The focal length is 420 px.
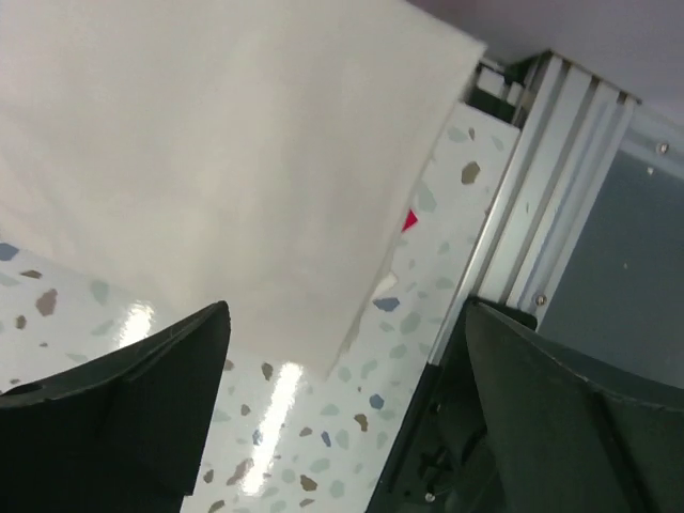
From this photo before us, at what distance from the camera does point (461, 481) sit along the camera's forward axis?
27.4cm

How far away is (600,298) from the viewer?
37.7 centimetres

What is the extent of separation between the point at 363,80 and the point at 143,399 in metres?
0.246

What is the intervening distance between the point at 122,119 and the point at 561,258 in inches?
13.74

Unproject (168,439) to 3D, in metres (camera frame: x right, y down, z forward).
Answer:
(-0.044, 0.042, 0.100)

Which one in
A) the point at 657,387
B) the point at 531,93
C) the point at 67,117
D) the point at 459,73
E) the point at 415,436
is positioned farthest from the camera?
the point at 415,436

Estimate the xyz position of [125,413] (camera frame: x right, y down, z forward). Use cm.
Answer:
(-4.4, 2.9, 8.1)

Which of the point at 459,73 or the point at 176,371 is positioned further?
the point at 459,73

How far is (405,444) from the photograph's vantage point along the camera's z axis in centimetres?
37.4

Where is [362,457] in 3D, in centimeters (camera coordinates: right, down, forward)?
(1.1, 17.4, 37.4)

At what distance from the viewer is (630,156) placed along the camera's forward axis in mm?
350

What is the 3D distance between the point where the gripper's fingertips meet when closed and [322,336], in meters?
0.186

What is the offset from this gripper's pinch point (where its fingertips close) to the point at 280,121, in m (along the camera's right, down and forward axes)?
(-0.044, -0.110, 0.122)

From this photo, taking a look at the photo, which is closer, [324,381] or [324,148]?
[324,148]

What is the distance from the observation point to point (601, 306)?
38.0 centimetres

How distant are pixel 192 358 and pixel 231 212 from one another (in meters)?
0.182

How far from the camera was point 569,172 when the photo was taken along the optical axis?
1.128 ft

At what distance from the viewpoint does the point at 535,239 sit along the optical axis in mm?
352

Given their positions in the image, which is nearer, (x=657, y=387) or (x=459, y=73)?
(x=657, y=387)

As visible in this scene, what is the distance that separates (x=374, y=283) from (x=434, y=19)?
7.44 inches

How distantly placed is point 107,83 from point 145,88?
0.073 feet

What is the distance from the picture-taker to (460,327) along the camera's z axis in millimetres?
357

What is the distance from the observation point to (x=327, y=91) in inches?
10.73

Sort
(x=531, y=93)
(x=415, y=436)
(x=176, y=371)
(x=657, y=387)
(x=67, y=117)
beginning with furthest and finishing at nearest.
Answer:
(x=415, y=436), (x=531, y=93), (x=67, y=117), (x=176, y=371), (x=657, y=387)

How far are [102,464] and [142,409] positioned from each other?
1.5 centimetres

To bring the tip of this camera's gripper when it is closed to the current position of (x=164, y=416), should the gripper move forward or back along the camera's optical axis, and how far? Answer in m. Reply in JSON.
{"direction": "back", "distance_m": 0.051}

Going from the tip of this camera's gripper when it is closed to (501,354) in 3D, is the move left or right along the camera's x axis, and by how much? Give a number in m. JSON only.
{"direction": "right", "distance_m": 0.044}
